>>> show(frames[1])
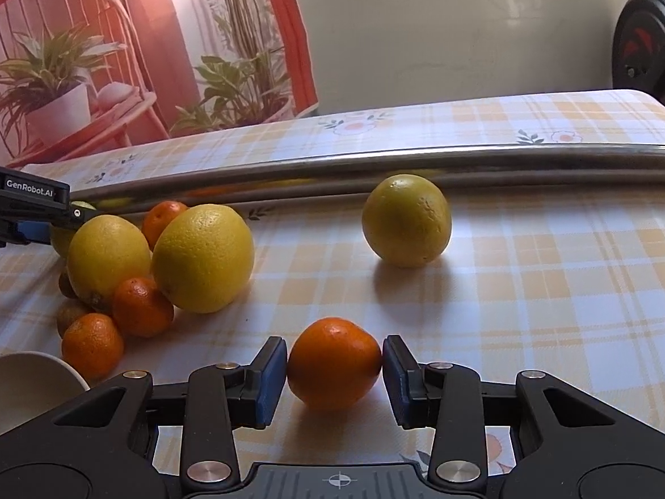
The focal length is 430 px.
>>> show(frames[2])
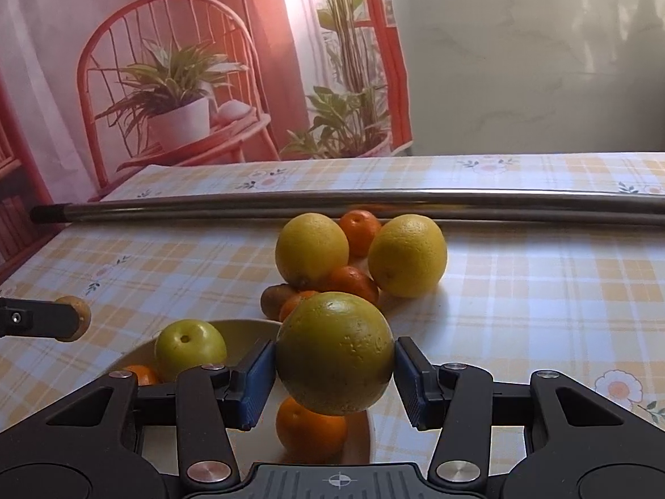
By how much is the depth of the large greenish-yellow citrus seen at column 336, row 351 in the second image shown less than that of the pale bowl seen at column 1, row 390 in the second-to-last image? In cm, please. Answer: 6.6
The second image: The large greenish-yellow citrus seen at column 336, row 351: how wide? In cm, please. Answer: 3.7
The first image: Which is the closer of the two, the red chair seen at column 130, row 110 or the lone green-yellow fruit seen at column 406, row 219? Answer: lone green-yellow fruit
